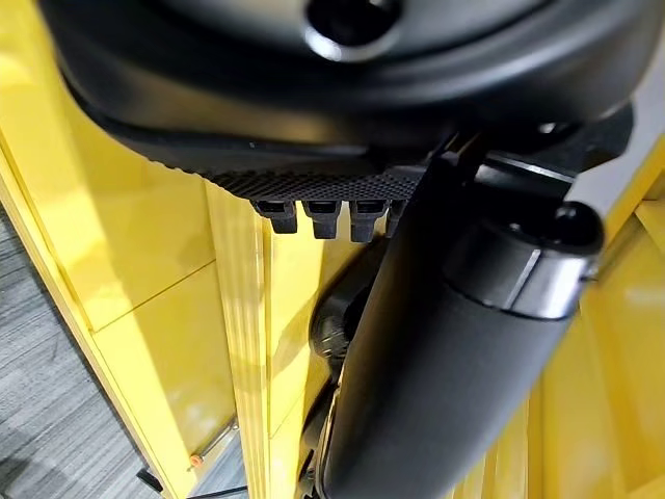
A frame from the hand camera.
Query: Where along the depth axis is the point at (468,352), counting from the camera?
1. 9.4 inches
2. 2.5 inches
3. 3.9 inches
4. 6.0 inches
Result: 2. 2.5 inches
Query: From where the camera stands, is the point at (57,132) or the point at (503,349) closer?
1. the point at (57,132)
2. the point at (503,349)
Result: 2. the point at (503,349)
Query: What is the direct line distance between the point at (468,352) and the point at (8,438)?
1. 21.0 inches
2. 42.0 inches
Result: 2. 42.0 inches
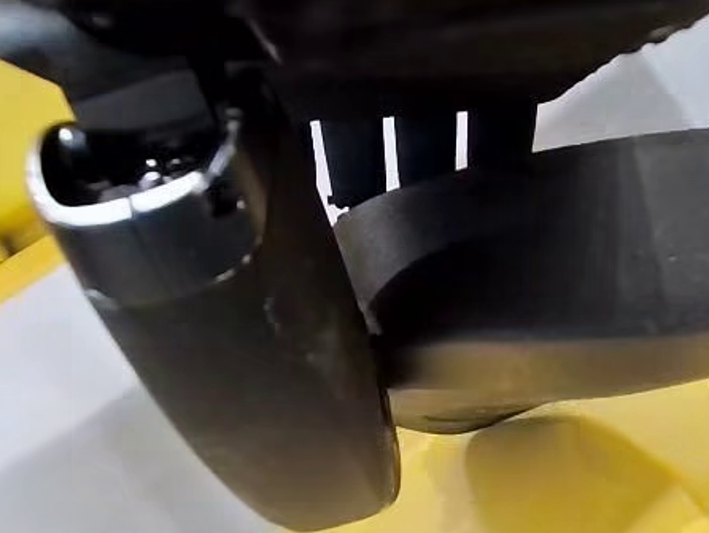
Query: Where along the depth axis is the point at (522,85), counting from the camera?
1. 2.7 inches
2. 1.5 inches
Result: 1. 2.7 inches
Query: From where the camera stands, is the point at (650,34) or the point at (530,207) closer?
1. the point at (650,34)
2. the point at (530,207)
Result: 1. the point at (650,34)
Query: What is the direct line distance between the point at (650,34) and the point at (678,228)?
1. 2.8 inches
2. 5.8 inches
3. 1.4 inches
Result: 3. 1.4 inches
